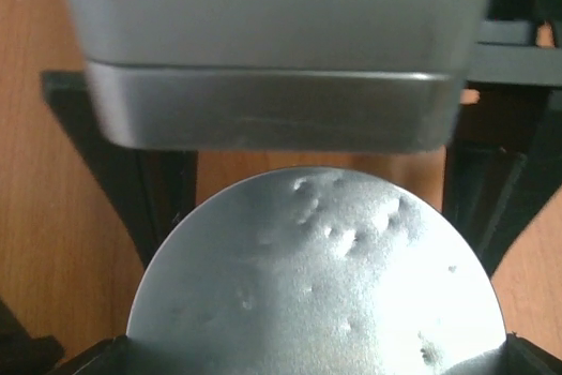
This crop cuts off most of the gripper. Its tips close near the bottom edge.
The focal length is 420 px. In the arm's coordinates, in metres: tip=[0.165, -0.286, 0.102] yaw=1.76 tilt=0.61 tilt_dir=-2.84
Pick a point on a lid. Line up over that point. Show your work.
Lid: at (315, 320)
Going straight down, the gripper lands at: (313, 366)
Error right in the image: about 0.001 m
Error up in the image: about 0.011 m
Image right, in the arm's axes = (cos(yaw), sin(yaw)) = (cos(1.76), sin(1.76)) = (-0.188, 0.982)
Image up, in the arm's axes = (-sin(yaw), cos(yaw)) = (-0.982, -0.188)
Move = error right * image right + error up * image up = 0.001 * (-0.188, 0.982) + 0.011 * (-0.982, -0.188) = (-0.011, -0.001) m
Goal = tip + move = (0.165, -0.286) + (-0.011, -0.001) = (0.154, -0.287) m
Length of the move = sqrt((-0.011)^2 + (-0.001)^2) = 0.011 m
Lined up before moving (within 0.02 m)? 0.011 < 0.02, so yes
